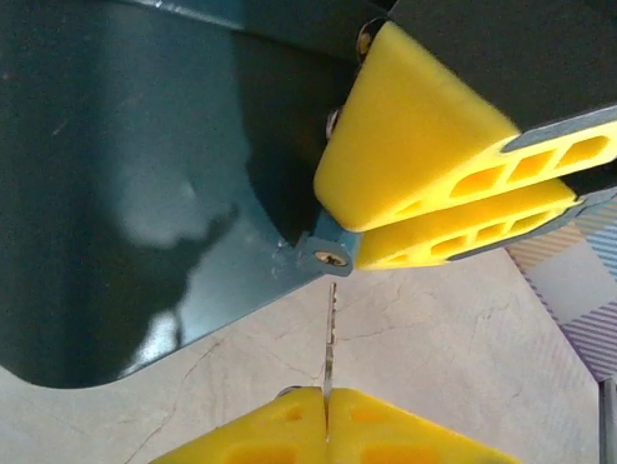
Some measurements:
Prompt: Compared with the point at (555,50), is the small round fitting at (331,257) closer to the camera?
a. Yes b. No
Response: b

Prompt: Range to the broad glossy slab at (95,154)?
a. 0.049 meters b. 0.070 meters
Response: b

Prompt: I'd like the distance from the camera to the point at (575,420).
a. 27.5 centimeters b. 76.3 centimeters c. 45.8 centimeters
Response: c

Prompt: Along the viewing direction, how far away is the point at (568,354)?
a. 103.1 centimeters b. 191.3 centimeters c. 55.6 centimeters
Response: c

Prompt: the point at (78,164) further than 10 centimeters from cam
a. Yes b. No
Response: b

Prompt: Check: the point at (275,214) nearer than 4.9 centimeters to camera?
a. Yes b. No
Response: b

